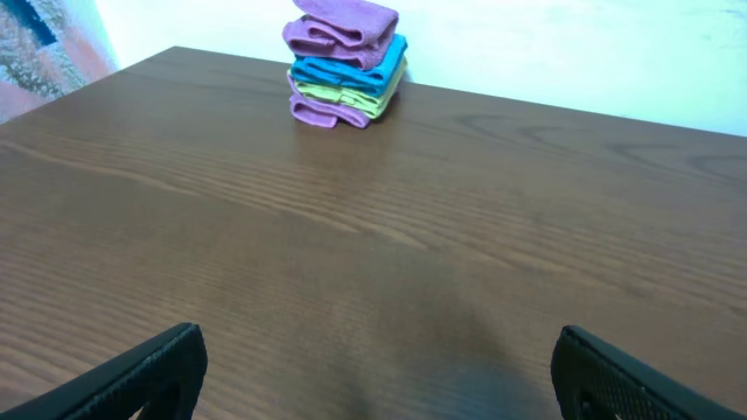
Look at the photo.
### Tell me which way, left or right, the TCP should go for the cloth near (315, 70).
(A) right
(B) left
(B) left

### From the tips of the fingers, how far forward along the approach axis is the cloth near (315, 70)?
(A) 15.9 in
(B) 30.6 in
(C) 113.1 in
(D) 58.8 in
(A) 15.9 in

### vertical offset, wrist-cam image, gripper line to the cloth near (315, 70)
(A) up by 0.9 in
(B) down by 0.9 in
(A) up by 0.9 in

